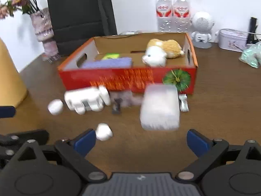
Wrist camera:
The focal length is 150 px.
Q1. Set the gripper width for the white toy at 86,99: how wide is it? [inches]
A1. 2.0 in

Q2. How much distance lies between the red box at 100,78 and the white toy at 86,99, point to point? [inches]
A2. 2.3 in

